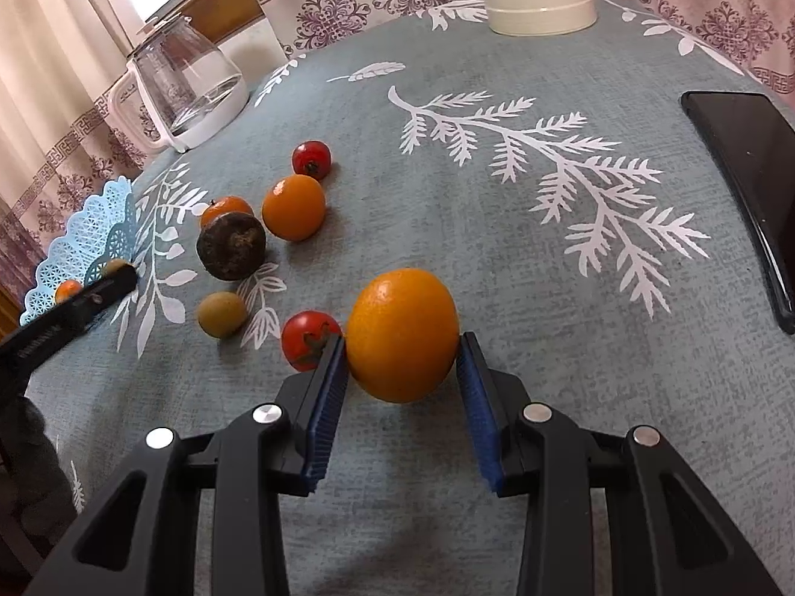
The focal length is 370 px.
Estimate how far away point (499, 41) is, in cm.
32.0
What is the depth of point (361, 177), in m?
0.239
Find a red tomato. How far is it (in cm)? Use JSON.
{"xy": [307, 334], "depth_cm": 14.3}
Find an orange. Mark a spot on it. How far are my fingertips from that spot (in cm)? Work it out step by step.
Where the fingertips would meet: pixel (405, 350), depth ~ 12.9 cm
Orange: pixel (404, 323), depth ~ 10.5 cm
Forward = object depth - fingertip depth = 10.5 - 12.9 = -2.4 cm
Right of the fingertips ~ -0.1 cm
Down from the fingertips ~ -1.5 cm
Distance = sqrt(forward**2 + right**2 + down**2) = sqrt((-2.4)**2 + (-0.1)**2 + (-1.5)**2) = 2.8 cm
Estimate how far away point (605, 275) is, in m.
0.132
